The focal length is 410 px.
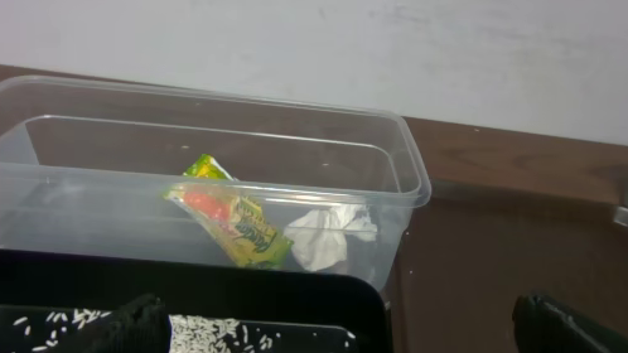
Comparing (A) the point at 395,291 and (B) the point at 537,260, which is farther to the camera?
(B) the point at 537,260

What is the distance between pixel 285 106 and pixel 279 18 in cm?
26.3

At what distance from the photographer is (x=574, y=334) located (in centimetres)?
7.1

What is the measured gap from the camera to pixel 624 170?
20.90 inches

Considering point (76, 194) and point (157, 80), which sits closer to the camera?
point (76, 194)

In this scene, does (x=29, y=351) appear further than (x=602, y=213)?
No

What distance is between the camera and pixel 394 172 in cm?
32.3

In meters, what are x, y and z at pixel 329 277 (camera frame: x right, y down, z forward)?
(0.011, 0.068, 0.275)

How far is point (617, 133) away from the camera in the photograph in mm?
602

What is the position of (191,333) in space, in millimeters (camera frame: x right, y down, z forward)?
(-79, 101, 271)

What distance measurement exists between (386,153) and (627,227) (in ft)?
0.953

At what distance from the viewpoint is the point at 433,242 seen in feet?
1.201

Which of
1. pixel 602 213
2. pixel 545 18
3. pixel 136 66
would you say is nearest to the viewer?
pixel 602 213

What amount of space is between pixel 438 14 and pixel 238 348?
0.478 m

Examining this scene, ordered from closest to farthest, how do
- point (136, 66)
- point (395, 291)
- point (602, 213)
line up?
point (395, 291)
point (602, 213)
point (136, 66)

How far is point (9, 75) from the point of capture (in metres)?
0.604

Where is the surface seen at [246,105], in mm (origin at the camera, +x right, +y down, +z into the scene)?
(-57, -61, 352)

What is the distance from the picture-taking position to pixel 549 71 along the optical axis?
1.845 ft

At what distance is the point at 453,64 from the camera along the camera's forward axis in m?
0.571

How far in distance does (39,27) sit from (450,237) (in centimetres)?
61.9

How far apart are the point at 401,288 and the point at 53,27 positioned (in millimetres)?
594

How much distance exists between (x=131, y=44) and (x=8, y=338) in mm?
449

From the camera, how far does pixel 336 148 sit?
363mm
